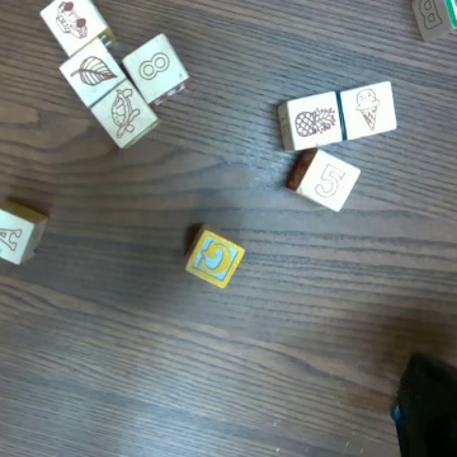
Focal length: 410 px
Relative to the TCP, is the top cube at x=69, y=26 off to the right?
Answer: no
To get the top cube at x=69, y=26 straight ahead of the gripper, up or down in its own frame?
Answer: Move up.
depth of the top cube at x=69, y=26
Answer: It's about 24.3 cm away.
